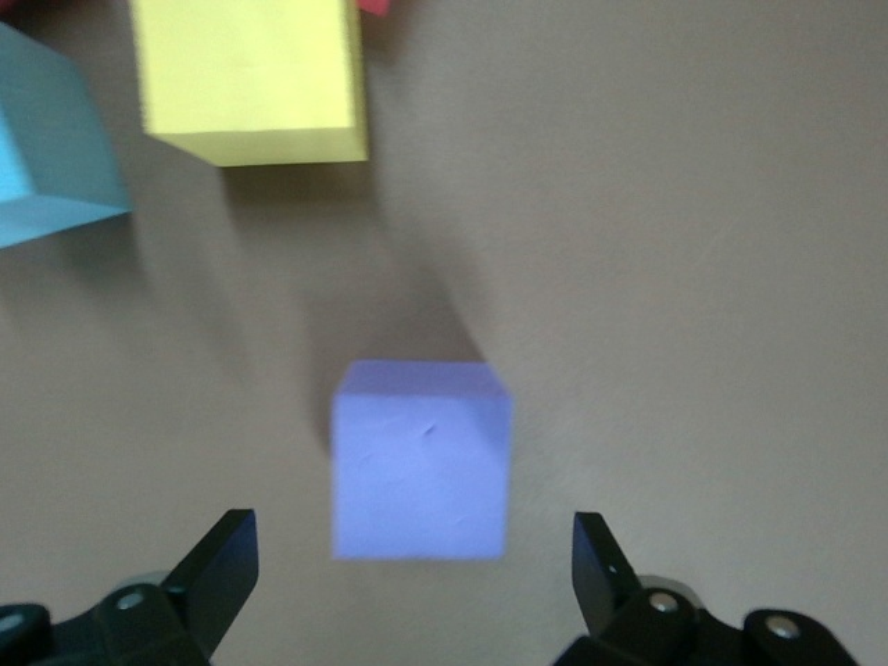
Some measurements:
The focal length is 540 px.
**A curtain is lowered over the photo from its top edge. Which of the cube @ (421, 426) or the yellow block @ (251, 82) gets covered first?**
The yellow block

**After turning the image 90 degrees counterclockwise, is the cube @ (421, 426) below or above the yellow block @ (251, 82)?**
Above

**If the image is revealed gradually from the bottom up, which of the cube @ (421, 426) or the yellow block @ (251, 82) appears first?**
The cube

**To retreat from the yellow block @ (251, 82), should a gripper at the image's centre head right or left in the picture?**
Right

